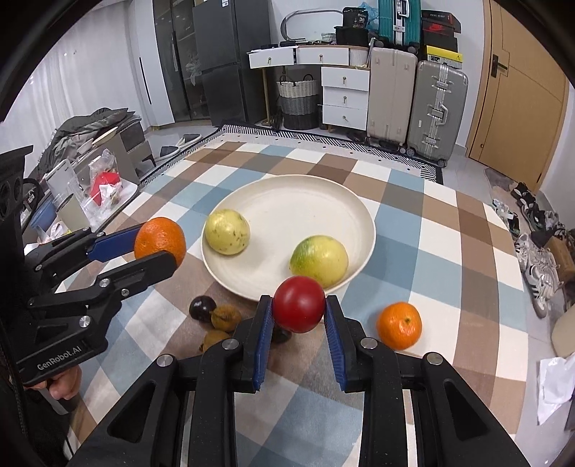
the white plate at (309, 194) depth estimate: 355 mm
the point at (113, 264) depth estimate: 286 mm
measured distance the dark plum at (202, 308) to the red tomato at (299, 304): 157 mm
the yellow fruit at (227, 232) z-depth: 250 mm
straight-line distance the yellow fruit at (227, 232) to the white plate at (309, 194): 162 mm
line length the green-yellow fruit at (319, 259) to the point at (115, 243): 178 mm
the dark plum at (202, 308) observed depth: 215 mm
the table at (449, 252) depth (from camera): 273 mm
